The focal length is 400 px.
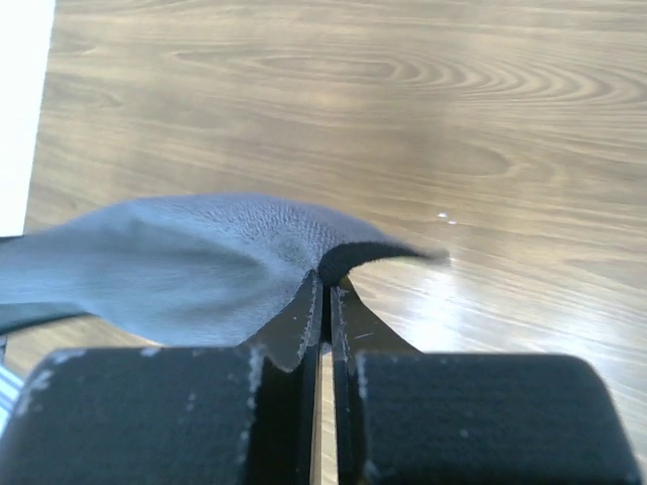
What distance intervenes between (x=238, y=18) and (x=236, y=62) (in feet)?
0.165

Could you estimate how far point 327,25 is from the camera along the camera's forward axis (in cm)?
42.1

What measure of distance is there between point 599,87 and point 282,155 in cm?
29.7

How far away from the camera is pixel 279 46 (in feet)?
1.453

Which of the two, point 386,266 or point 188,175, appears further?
point 188,175

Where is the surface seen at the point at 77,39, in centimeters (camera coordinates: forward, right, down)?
(57.3, -35.3, -27.4)

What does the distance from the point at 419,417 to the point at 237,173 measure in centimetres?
44.7

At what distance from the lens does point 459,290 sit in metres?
0.364

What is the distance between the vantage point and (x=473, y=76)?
1.193ft

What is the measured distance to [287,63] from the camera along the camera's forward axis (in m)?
0.438

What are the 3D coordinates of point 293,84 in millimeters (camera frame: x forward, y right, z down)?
(435, -33, -161)

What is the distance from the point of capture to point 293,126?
0.434 meters

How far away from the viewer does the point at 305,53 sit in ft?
1.412

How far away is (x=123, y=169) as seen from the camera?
531mm

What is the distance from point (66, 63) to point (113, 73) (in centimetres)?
10.2

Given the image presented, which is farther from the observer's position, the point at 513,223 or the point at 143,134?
the point at 143,134

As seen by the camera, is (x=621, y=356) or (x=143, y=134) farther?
(x=143, y=134)

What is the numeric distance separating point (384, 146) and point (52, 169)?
502 millimetres

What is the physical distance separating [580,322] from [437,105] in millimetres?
229

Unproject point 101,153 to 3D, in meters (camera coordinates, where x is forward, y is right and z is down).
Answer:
(0.549, -0.307, -0.109)

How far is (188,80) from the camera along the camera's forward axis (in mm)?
492
